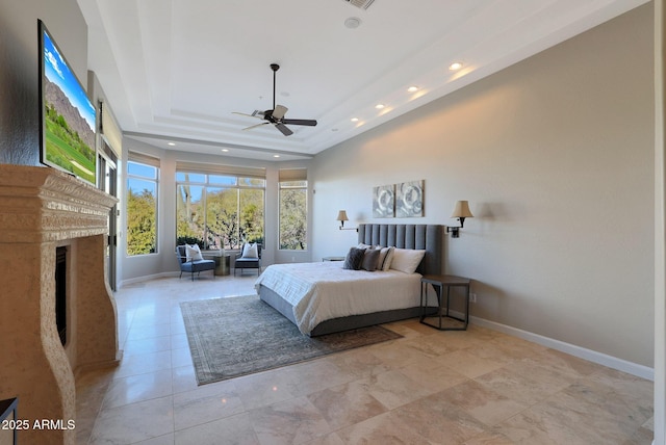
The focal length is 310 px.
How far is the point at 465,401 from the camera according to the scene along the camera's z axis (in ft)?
7.68

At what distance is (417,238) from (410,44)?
270cm

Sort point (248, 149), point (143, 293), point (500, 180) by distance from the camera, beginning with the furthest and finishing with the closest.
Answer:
point (248, 149), point (143, 293), point (500, 180)

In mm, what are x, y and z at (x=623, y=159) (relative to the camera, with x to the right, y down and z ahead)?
(2682, -580, 2855)

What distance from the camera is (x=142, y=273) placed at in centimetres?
689

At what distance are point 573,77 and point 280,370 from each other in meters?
4.13

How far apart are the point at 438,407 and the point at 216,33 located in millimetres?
4250

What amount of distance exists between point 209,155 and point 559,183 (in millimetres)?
7455

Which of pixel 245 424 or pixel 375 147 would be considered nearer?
pixel 245 424

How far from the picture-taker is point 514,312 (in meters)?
3.71

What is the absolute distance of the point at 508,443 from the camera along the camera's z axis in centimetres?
191

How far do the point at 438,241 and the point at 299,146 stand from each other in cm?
447

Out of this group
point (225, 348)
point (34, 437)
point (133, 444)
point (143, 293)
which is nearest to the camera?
point (34, 437)

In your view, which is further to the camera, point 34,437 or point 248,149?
point 248,149

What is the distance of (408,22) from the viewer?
325cm

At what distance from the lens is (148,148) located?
702cm

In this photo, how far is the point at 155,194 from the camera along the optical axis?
739 centimetres

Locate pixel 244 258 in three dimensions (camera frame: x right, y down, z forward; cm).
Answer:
(-221, 89, 768)

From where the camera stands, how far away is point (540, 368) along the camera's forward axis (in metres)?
2.89

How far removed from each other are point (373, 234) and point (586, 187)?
3363 millimetres

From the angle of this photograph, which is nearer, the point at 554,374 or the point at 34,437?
the point at 34,437

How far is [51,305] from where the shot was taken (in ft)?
4.97

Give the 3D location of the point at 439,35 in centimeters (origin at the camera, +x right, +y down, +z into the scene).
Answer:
(118, -207, 344)
